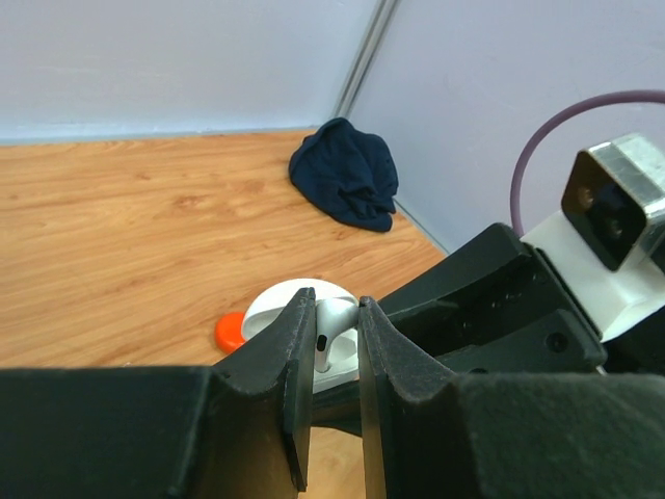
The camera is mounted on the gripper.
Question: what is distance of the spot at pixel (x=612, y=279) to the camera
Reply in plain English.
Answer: The distance from the camera to the spot at pixel (x=612, y=279) is 16.5 centimeters.

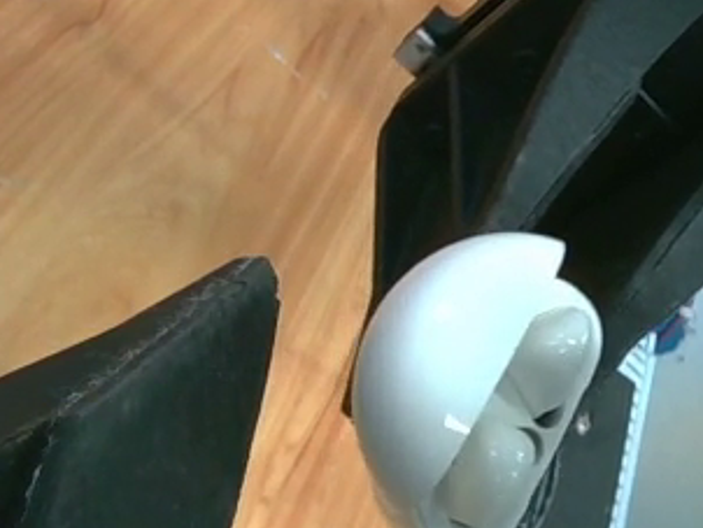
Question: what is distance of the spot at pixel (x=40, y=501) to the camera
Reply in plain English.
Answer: The distance from the camera to the spot at pixel (x=40, y=501) is 8.4 centimeters.

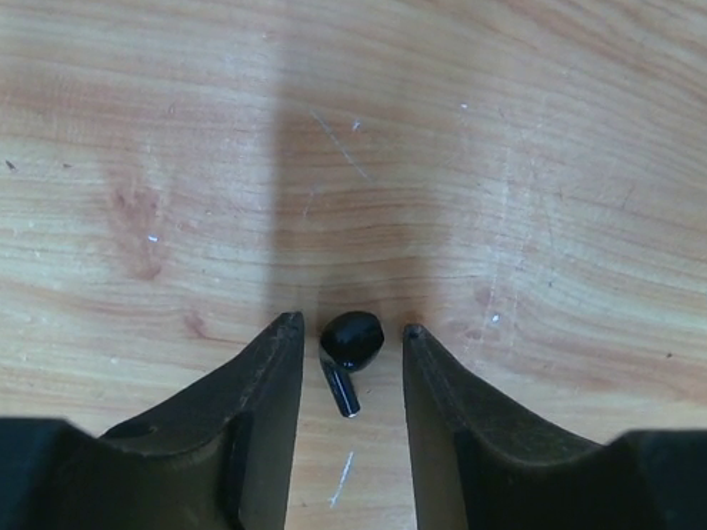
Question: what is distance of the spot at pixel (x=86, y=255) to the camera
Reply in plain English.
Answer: The distance from the camera to the spot at pixel (x=86, y=255) is 14.5 centimeters.

